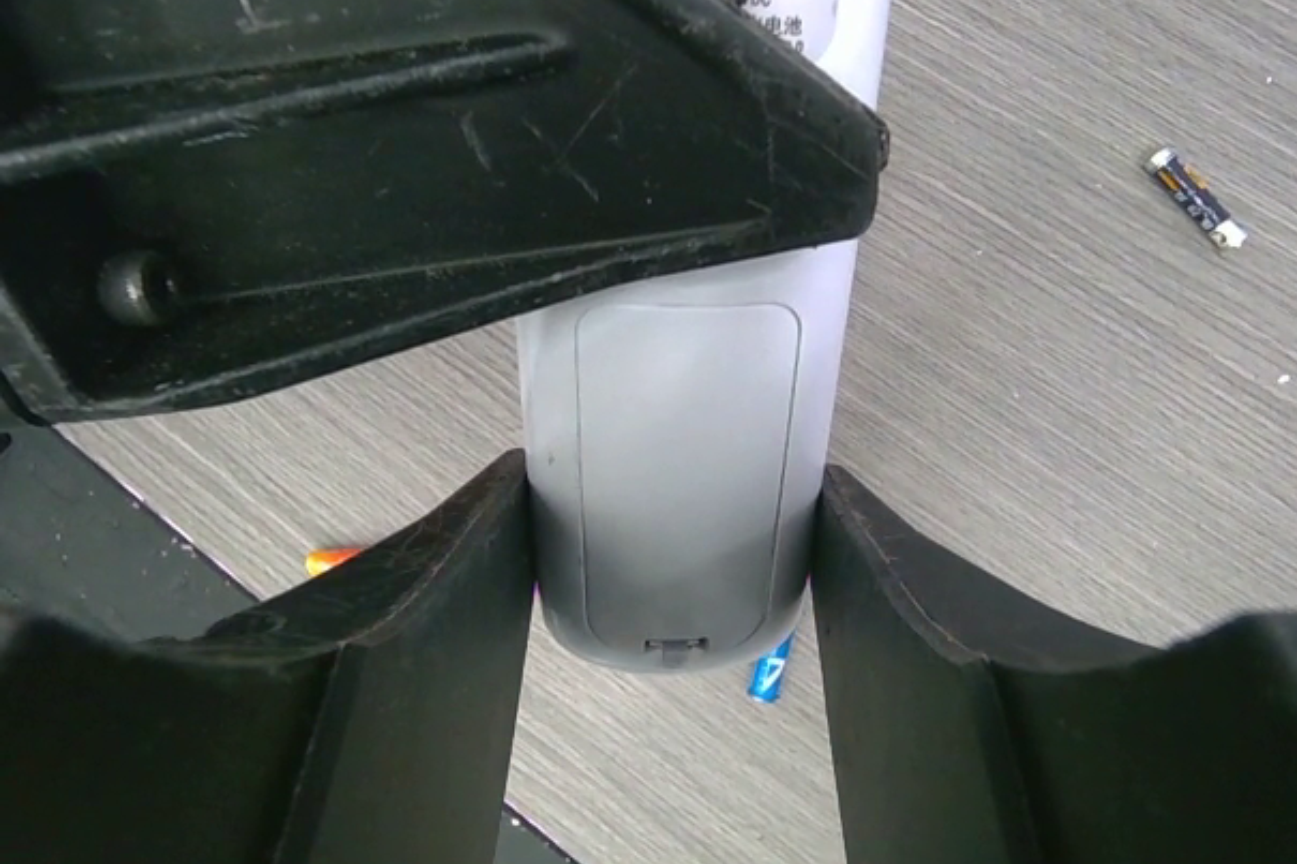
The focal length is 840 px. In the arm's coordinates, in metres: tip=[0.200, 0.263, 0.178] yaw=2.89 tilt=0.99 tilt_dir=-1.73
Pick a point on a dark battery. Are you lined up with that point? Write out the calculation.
Dark battery: pixel (1188, 189)
Where the gripper would land, going straight down: (673, 478)
Gap right in the image: about 0.156 m
Gap up in the image: about 0.099 m
Image right, in the arm's axes = (cos(yaw), sin(yaw)) = (cos(2.89), sin(2.89)) = (-0.969, 0.249)
Image up, in the arm's axes = (-sin(yaw), cos(yaw)) = (-0.249, -0.969)
Move = gap right * image right + gap up * image up = 0.156 * (-0.969, 0.249) + 0.099 * (-0.249, -0.969) = (-0.176, -0.057) m
Target = tip + move = (0.200, 0.263) + (-0.176, -0.057) = (0.024, 0.206) m
Distance to move = sqrt((-0.176)^2 + (-0.057)^2) = 0.185 m
Lined up (within 0.02 m)? 0.185 >= 0.02, so no
